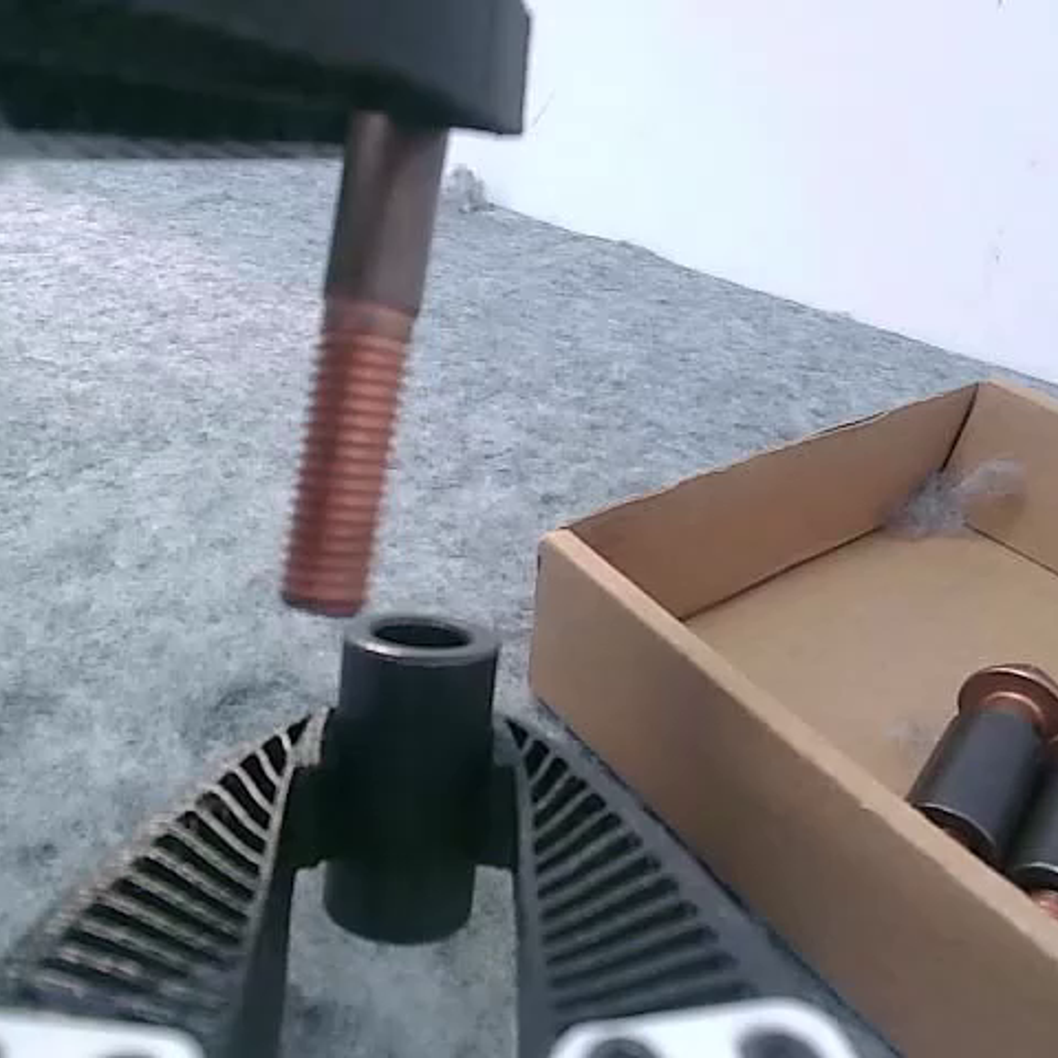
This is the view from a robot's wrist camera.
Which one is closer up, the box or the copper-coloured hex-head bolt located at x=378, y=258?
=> The copper-coloured hex-head bolt sits closer.
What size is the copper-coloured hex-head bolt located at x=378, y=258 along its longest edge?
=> I'd say 50 mm.
